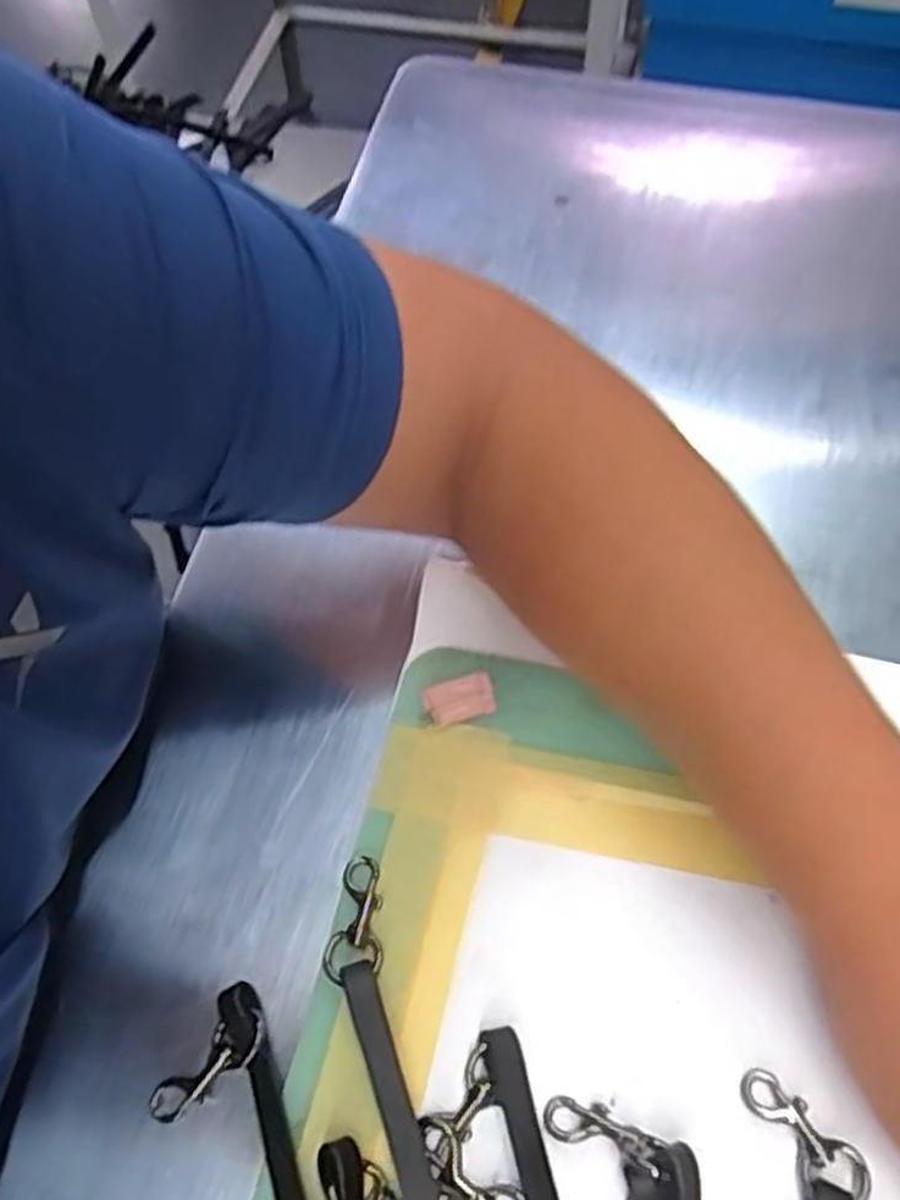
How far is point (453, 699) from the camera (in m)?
0.391
